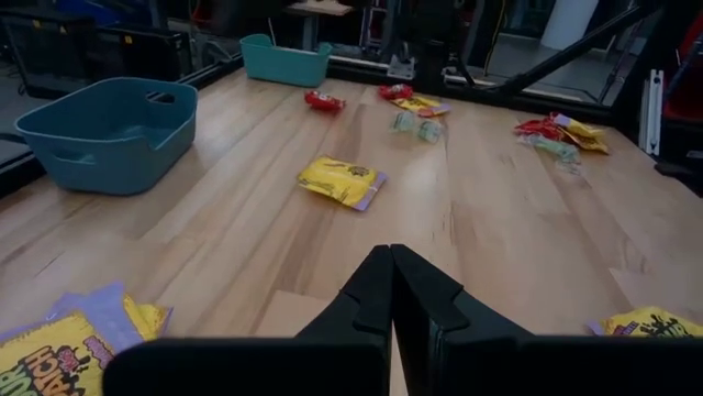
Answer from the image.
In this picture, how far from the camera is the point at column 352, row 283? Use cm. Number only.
8.0
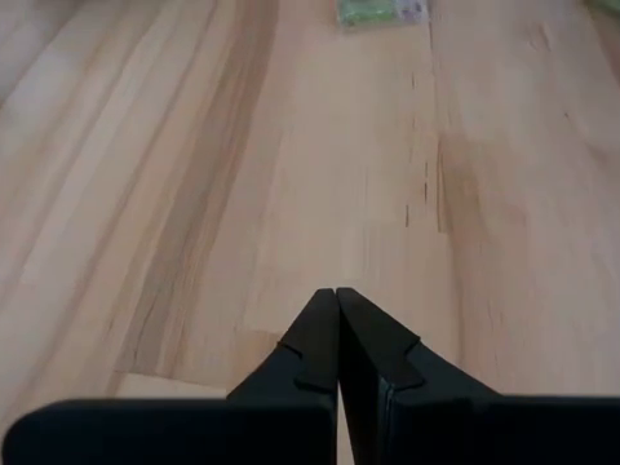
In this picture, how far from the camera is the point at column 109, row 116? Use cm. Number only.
23.5
